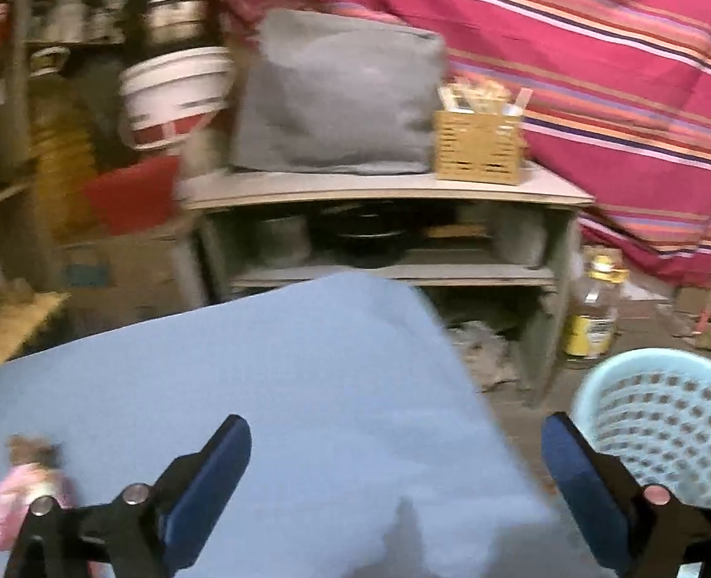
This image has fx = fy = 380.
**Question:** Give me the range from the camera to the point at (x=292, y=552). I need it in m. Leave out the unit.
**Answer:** 0.187

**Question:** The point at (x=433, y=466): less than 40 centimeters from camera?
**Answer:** Yep.

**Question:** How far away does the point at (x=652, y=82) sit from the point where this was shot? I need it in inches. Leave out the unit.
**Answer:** 28.8

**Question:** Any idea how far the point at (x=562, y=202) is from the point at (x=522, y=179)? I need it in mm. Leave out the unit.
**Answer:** 117

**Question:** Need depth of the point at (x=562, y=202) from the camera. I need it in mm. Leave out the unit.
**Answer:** 605

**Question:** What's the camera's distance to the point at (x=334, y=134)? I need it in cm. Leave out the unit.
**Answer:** 71.3

